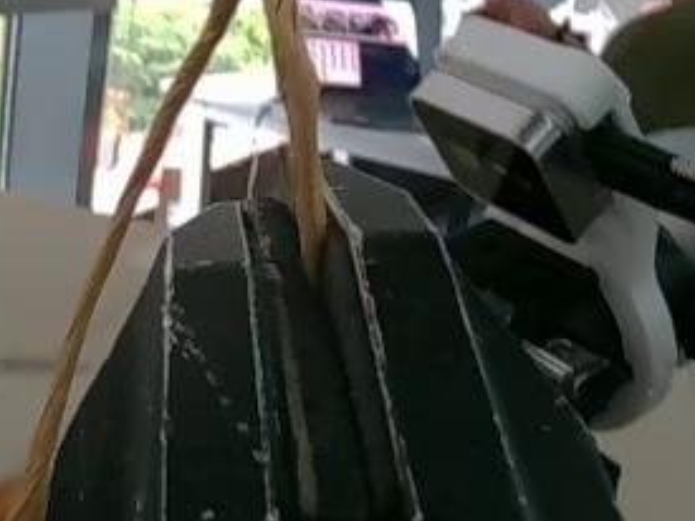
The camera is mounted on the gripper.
what is distance of pixel <473, 378> to the camera
Around 6.6 centimeters.
Answer this for the image: pixel <461, 314> closer to the camera than pixel <650, 370>? True or false?
True.
I want to know how far pixel <529, 67> is from the camera.
Around 23.4 centimeters.
